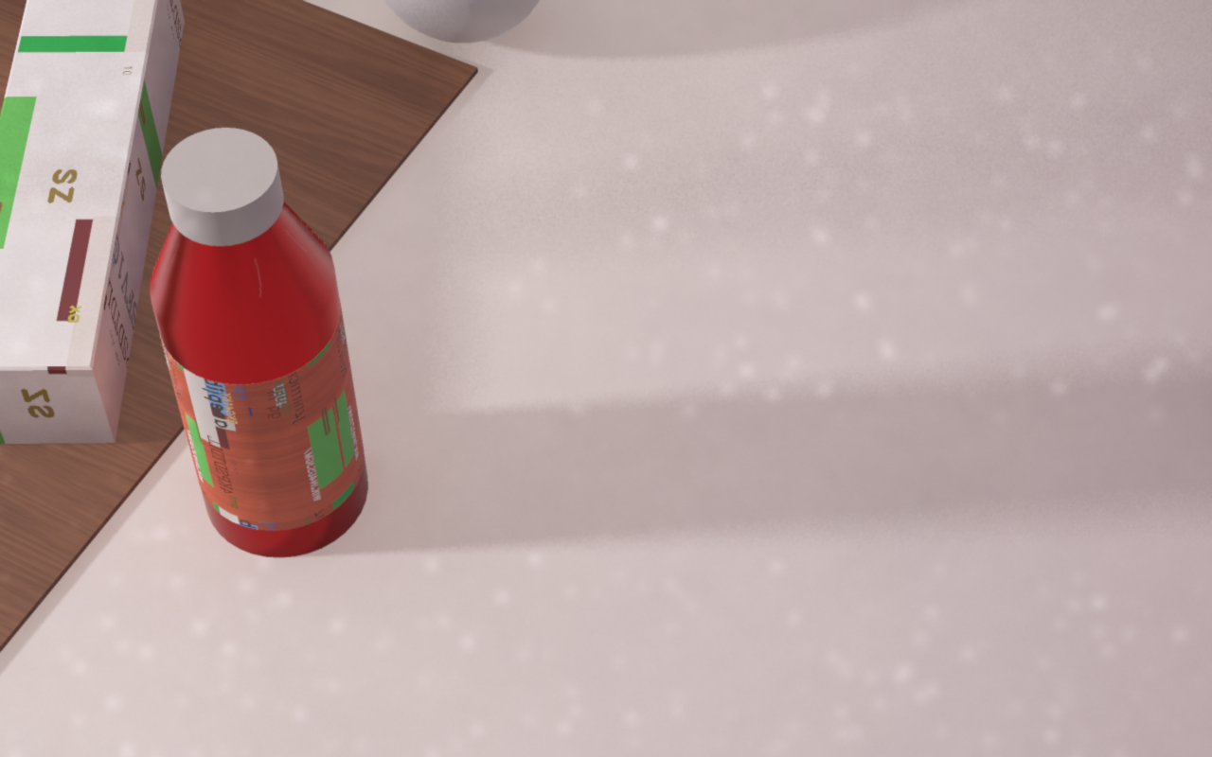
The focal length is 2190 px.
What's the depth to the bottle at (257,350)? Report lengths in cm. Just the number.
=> 58.7
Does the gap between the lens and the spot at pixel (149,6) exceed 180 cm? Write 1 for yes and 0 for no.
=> 0
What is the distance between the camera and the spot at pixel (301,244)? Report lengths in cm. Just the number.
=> 58.8
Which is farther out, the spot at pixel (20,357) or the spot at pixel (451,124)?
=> spot at pixel (451,124)
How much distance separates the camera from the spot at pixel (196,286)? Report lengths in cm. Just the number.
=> 57.9
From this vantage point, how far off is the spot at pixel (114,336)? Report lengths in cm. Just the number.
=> 68.9
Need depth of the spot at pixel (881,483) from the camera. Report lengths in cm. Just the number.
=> 68.1
